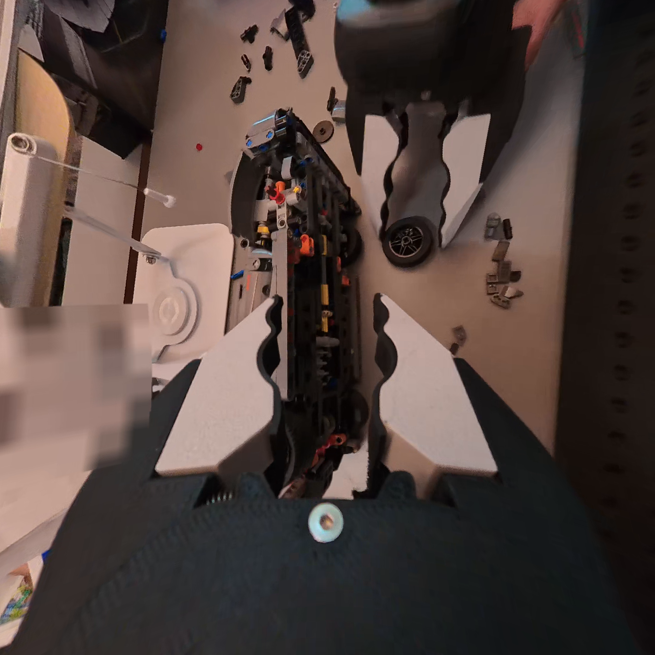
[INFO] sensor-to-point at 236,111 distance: 0.352 meters
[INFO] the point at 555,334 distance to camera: 0.216 meters
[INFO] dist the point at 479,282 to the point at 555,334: 0.067 meters
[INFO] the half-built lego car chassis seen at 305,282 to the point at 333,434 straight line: 0.126 meters
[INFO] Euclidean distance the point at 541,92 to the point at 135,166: 0.502 meters
